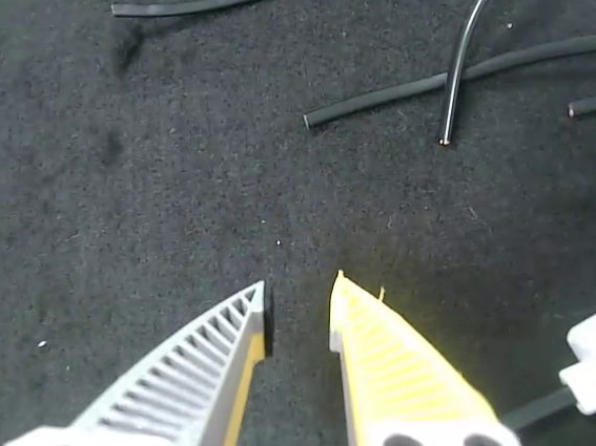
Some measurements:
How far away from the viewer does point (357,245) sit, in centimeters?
around 15.8 cm
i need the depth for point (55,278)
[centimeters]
around 17.5 cm
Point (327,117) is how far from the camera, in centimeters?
around 17.0 cm
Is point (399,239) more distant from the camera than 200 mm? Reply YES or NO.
NO
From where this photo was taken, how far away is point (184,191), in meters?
around 0.173 m
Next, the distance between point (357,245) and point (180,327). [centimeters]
around 6.6 cm
